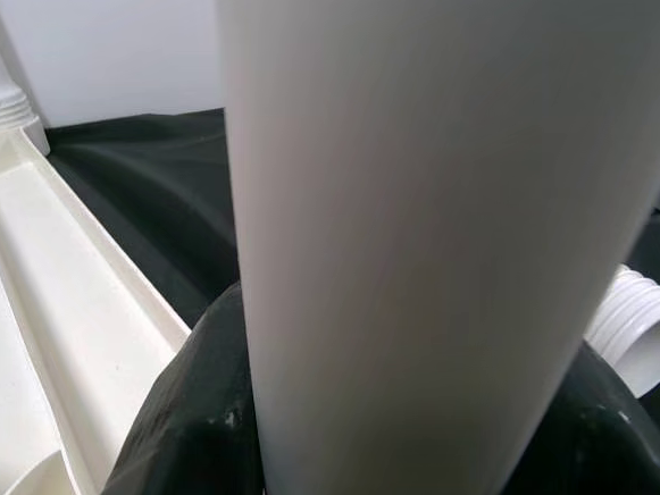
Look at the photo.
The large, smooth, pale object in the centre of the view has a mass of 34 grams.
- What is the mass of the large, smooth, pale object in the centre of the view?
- The mass of the object is 34 grams.
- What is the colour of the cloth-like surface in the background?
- Black
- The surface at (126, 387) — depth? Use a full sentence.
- The photo places the surface at (126, 387) at a depth of 7.3 in.
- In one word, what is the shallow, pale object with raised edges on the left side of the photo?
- Tray
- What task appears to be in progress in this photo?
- A gripper appears to be grasping a large, smooth, pale object.
